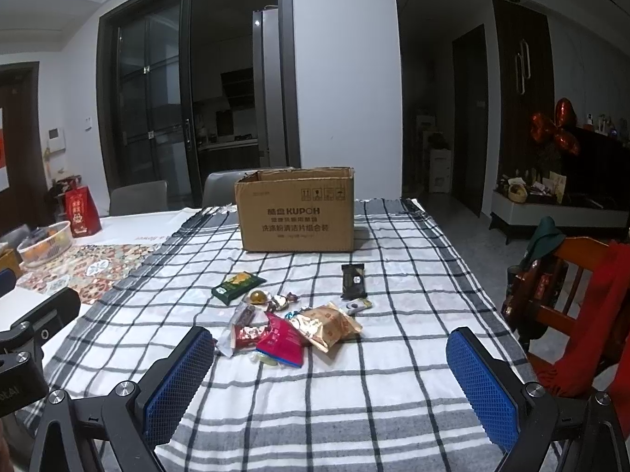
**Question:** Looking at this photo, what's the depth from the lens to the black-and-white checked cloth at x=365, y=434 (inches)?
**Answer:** roughly 8.9 inches

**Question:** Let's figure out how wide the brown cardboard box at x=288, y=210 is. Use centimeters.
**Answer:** roughly 23.1 centimeters

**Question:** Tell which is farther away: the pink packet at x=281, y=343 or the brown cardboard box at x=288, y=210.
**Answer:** the brown cardboard box

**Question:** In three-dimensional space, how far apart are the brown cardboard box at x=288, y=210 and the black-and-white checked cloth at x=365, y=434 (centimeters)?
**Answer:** roughly 41.8 centimeters

